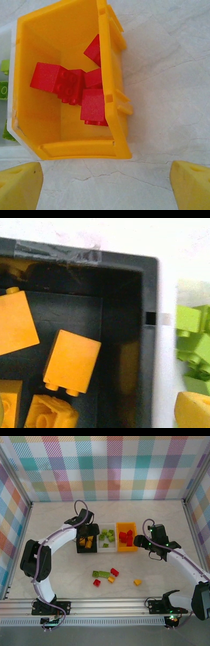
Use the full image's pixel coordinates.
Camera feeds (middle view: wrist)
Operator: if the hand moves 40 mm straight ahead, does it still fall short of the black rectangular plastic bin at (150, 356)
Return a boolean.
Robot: False
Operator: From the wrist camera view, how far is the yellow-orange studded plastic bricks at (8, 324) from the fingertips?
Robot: Approx. 0.078 m.
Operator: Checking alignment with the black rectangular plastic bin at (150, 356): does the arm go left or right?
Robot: Right.
